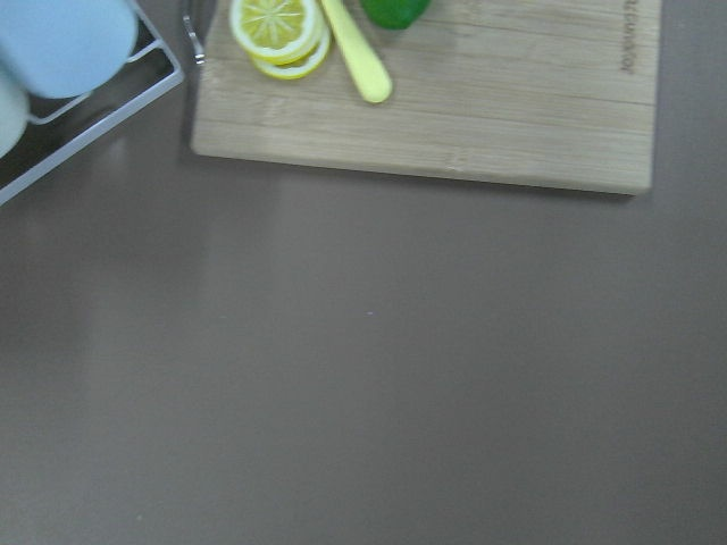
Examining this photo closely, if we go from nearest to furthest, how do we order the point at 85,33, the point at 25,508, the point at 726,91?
the point at 85,33
the point at 25,508
the point at 726,91

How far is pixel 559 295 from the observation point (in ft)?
1.257

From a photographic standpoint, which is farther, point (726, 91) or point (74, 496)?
point (726, 91)

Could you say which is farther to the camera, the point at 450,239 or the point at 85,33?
the point at 450,239

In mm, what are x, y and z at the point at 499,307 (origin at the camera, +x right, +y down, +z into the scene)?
(97, 23, 380)

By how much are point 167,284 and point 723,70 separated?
1.469 ft

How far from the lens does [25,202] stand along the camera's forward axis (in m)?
0.366

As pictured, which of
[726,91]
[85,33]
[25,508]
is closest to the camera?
[85,33]

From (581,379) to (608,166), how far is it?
156 mm

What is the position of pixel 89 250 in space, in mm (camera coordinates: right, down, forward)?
(-191, -18, 366)

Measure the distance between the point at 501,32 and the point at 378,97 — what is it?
0.348 feet

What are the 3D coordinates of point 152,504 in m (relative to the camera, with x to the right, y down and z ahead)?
(-0.143, 0.155, 0.356)

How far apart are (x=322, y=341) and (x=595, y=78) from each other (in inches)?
10.89

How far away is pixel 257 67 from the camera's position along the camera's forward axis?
36.8 centimetres

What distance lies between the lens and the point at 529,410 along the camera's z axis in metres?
0.376

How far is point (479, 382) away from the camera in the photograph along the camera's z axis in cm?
37.5

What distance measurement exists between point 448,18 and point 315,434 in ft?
1.022

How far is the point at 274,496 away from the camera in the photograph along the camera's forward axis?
1.186 feet

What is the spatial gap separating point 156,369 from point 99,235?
101mm

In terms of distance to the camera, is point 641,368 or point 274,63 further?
point 641,368

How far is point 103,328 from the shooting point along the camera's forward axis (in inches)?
14.30

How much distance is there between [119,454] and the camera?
14.08 inches

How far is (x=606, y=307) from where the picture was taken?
385mm
